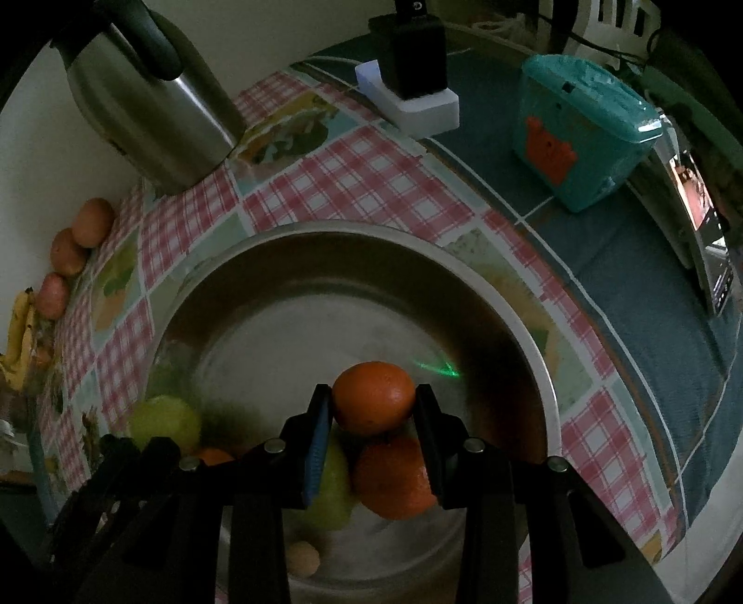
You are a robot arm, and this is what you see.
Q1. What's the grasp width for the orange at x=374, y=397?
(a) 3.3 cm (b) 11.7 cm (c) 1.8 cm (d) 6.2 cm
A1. (a)

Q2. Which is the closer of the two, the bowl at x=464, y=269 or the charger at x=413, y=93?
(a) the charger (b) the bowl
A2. (b)

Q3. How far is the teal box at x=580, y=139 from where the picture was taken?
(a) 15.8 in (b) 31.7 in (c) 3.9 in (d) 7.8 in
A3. (c)

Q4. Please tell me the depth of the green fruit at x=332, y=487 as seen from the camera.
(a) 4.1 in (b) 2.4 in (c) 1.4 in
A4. (a)

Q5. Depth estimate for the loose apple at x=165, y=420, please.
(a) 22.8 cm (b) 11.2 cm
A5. (b)

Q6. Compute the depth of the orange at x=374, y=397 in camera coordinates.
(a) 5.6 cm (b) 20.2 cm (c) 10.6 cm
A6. (c)

